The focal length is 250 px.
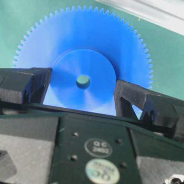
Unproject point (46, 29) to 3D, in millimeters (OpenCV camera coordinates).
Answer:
(-32, -44, 176)

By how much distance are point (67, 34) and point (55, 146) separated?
0.11 metres

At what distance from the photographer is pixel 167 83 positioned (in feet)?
1.02

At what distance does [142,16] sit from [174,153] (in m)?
0.21

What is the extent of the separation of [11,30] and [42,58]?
0.394 ft

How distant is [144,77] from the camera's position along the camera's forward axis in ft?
0.61

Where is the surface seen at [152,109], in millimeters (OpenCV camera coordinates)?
(30, 9, 126)

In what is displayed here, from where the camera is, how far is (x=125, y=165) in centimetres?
7.9

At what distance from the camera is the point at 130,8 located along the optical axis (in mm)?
267

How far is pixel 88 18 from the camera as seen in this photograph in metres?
0.17

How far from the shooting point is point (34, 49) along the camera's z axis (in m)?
0.18

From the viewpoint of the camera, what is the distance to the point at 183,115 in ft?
0.39

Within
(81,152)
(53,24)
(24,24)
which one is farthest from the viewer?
(24,24)

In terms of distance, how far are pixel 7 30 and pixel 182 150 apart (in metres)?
0.24

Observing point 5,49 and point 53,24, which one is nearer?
point 53,24

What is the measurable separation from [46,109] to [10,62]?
18.4 cm

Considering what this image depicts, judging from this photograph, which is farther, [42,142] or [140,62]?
[140,62]

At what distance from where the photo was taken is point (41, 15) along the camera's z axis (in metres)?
0.28

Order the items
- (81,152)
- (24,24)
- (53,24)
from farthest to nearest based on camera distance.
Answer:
(24,24) > (53,24) > (81,152)

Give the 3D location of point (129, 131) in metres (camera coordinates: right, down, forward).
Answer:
(0.015, 0.015, 0.098)

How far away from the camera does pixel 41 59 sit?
18.1cm

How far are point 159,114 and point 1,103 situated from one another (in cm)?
7.4

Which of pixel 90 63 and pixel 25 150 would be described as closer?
pixel 25 150
